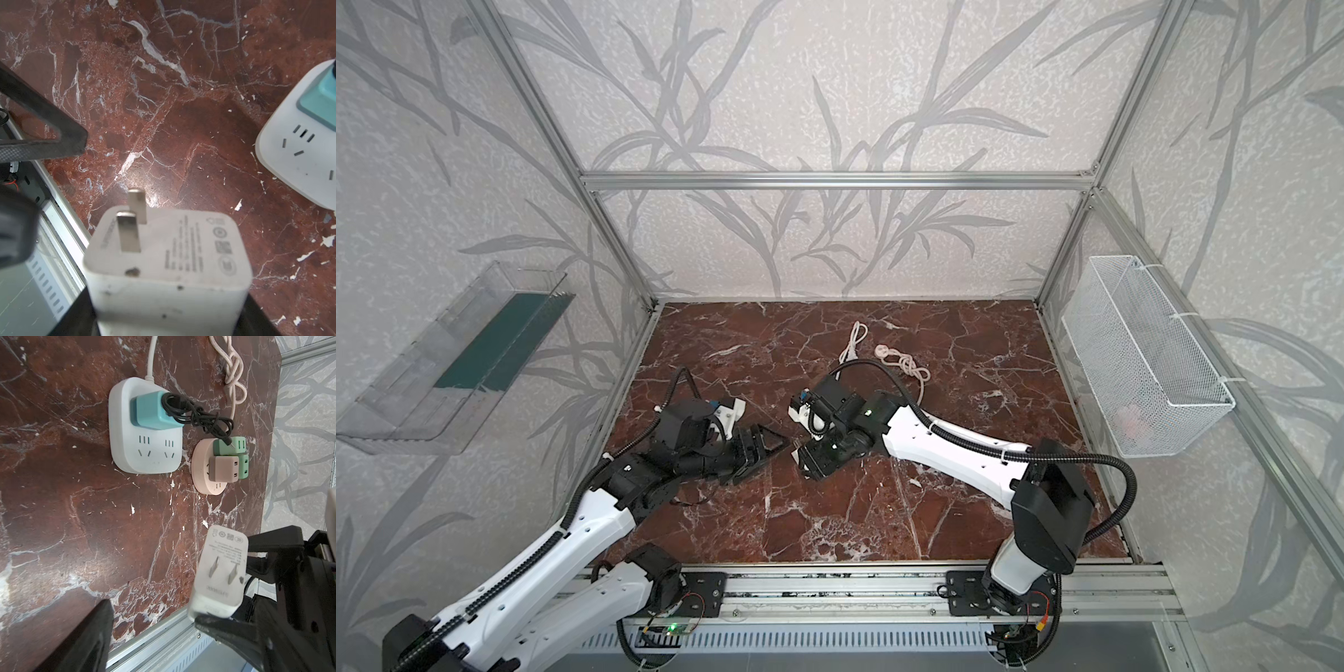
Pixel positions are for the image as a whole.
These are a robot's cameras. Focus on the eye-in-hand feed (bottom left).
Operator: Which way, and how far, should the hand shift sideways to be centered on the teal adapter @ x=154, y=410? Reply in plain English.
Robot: Measured sideways from the fingers, the position of the teal adapter @ x=154, y=410 is 1.1 in to the left.
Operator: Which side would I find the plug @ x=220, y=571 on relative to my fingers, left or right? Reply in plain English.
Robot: Measured against the claw, the plug @ x=220, y=571 lies right.
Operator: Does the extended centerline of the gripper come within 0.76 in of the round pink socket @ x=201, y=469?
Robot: no
